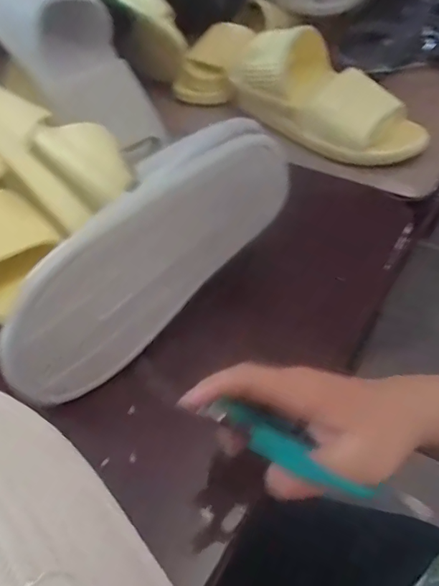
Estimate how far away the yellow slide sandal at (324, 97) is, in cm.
57.8
